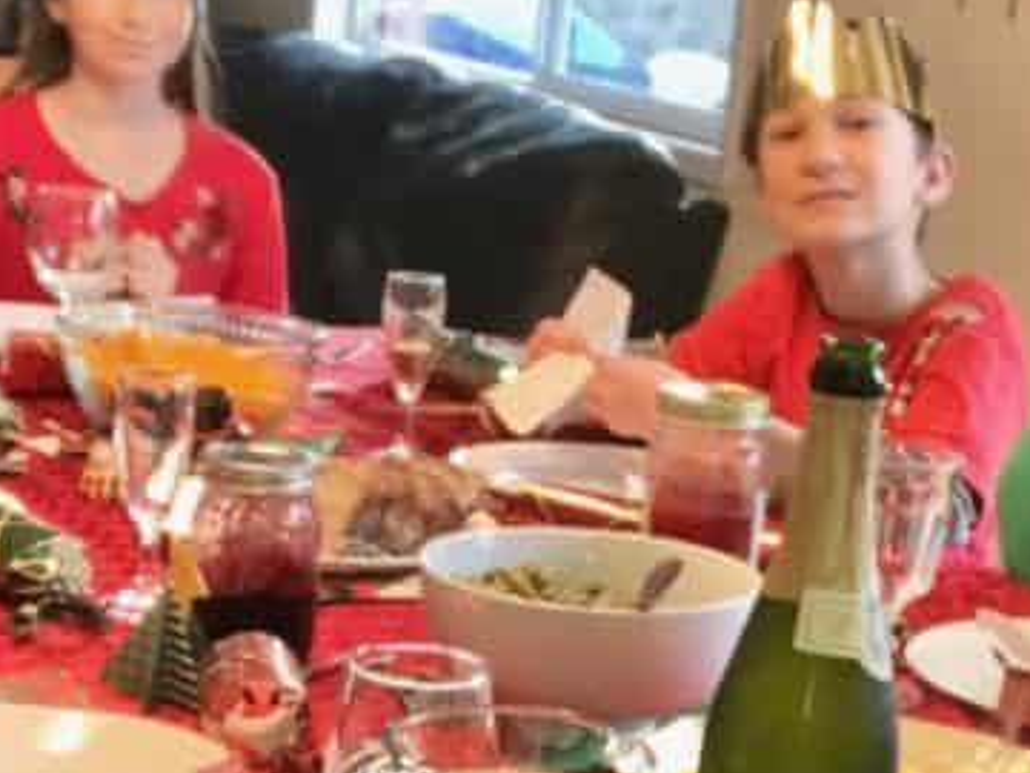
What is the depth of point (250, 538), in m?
1.592
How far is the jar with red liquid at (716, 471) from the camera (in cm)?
177.3
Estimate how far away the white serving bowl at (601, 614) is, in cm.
151.2
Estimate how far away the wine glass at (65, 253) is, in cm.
249.2
